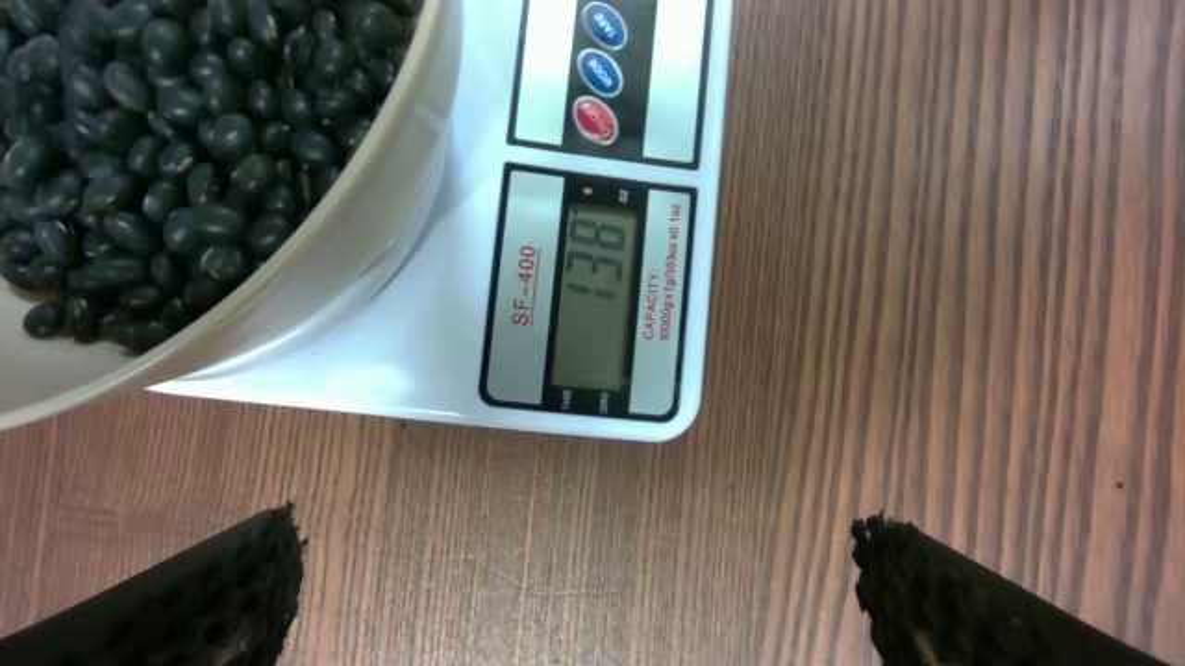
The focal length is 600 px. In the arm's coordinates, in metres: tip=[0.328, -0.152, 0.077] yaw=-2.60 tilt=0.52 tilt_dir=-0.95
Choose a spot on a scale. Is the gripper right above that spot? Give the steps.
Scale: at (532, 326)
Spot straight below the gripper: (604, 465)
Error right in the picture ≈ -0.019 m
Error up in the picture ≈ 0.040 m
Picture right, in the arm's axes = (cos(yaw), sin(yaw)) = (cos(-2.60), sin(-2.60)) = (-0.857, -0.516)
Picture up, in the arm's axes = (-sin(yaw), cos(yaw)) = (0.516, -0.857)
Move = error right * picture right + error up * picture up = -0.019 * (-0.857, -0.516) + 0.040 * (0.516, -0.857) = (0.037, -0.024) m
Target = tip + move = (0.328, -0.152) + (0.037, -0.024) = (0.365, -0.176) m
Length of the move = sqrt(0.037^2 + (-0.024)^2) = 0.044 m
Lined up (within 0.02 m)? 0.044 >= 0.02, so no
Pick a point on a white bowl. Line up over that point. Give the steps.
White bowl: at (356, 237)
Spot straight below the gripper: (604, 465)
Error right in the picture ≈ -0.040 m
Error up in the picture ≈ 0.050 m
Picture right, in the arm's axes = (cos(yaw), sin(yaw)) = (cos(-2.60), sin(-2.60)) = (-0.857, -0.516)
Picture up, in the arm's axes = (-sin(yaw), cos(yaw)) = (0.516, -0.857)
Move = error right * picture right + error up * picture up = -0.040 * (-0.857, -0.516) + 0.050 * (0.516, -0.857) = (0.060, -0.022) m
Target = tip + move = (0.328, -0.152) + (0.060, -0.022) = (0.388, -0.174) m
Length of the move = sqrt(0.060^2 + (-0.022)^2) = 0.064 m
Lined up to begin with (within 0.02 m)? 0.064 >= 0.02, so no
